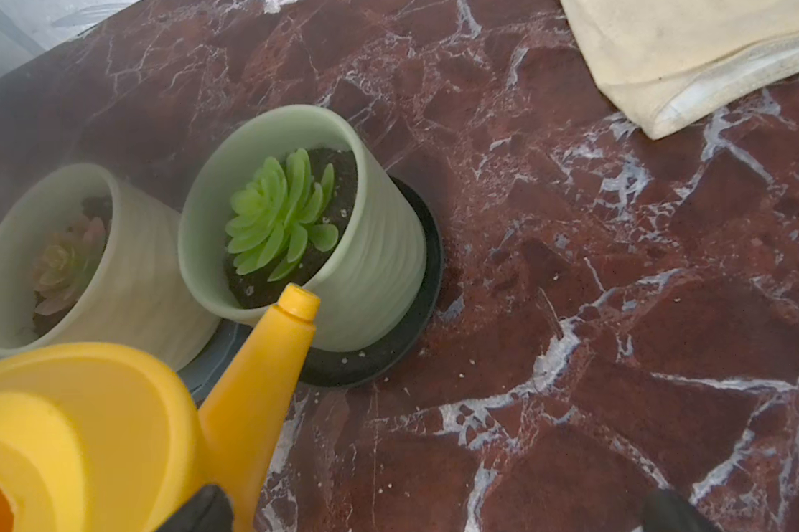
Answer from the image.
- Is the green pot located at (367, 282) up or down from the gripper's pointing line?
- Down
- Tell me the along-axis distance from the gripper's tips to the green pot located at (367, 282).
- 13 centimeters
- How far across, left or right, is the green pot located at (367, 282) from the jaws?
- Left: 3 centimeters
